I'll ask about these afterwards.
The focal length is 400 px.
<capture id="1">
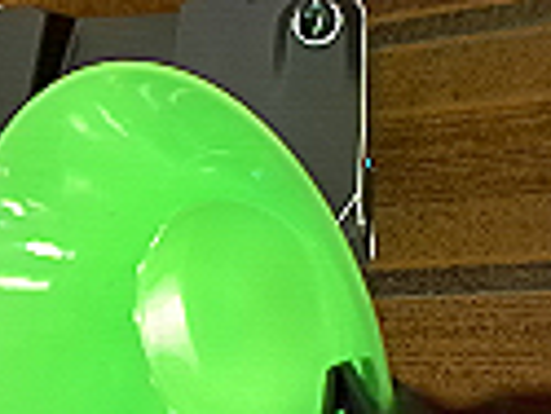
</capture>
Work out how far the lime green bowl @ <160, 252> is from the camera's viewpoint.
About 7.3 in

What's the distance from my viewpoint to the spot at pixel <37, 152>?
About 6.5 in

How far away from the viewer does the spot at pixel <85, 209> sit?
About 6.9 in

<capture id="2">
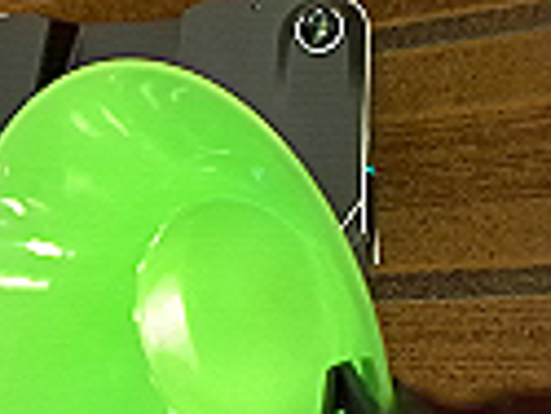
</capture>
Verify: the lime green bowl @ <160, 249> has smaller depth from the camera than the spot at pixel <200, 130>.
No

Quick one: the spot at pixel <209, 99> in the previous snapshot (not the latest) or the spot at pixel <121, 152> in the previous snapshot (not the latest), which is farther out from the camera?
The spot at pixel <121, 152> in the previous snapshot (not the latest)

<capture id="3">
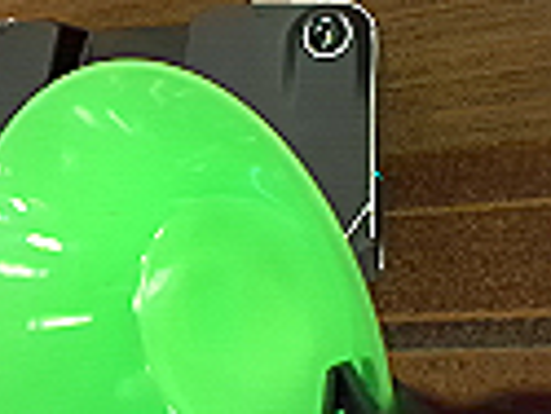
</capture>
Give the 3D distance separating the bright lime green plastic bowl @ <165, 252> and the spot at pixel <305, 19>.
About 14.3 in

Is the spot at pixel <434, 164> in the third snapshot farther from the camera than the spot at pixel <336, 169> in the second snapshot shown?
Yes

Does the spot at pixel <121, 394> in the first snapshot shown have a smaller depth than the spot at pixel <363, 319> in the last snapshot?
No

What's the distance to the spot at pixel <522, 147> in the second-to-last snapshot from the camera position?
About 24.8 in

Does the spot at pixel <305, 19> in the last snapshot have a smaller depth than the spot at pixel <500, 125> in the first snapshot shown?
Yes

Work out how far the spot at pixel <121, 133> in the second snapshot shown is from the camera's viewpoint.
About 6.5 in

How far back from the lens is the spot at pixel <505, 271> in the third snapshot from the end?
About 24.7 in

